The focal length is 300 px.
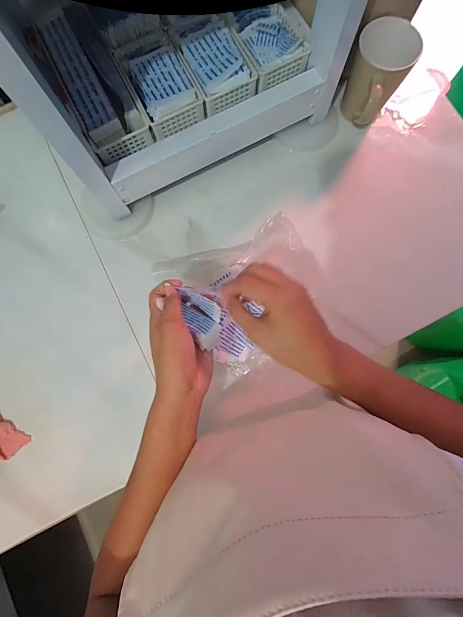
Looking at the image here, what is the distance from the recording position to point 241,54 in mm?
383

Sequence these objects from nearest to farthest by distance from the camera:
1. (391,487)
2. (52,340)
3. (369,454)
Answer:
(391,487)
(369,454)
(52,340)

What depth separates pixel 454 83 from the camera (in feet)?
3.76

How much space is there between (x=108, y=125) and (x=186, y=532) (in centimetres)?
43.2

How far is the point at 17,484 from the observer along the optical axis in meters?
0.39

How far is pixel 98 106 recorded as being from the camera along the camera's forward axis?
0.39 meters

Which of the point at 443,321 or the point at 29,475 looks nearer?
the point at 29,475

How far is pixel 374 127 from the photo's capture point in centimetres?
47.4

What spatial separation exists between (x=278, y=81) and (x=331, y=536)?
490 millimetres

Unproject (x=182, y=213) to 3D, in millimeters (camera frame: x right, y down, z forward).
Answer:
(-75, -144, 455)

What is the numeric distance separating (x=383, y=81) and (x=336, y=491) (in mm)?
475

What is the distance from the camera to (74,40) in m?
0.40

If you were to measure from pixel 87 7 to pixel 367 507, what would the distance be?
634 mm

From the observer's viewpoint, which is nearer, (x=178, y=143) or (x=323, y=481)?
(x=323, y=481)

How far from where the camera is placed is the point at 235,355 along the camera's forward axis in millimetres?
404

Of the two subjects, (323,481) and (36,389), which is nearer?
(323,481)

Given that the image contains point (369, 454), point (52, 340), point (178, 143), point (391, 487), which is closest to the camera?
point (391, 487)

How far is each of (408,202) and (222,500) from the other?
48.3 centimetres

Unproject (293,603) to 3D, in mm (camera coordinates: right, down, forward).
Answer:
(26, 123, 125)

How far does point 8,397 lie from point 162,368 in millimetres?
282

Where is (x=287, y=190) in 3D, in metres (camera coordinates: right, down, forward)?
(0.084, -0.179, 0.454)

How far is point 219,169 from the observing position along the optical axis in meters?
0.46

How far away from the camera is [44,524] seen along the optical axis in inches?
14.82
